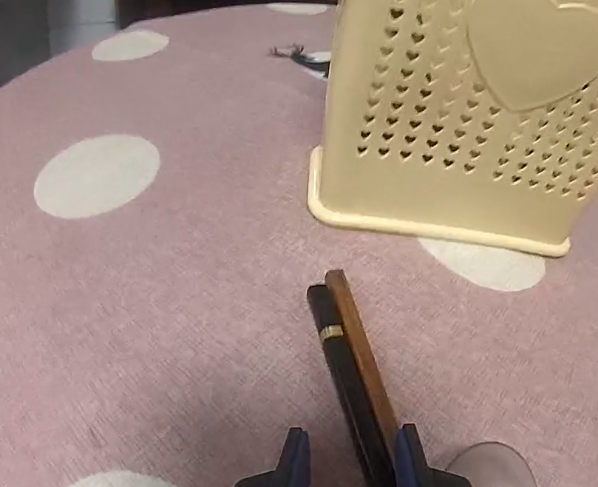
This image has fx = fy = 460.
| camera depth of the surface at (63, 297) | 6.2 inches |
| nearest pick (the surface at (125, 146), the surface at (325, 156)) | the surface at (325, 156) |
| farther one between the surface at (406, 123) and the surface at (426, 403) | the surface at (406, 123) |
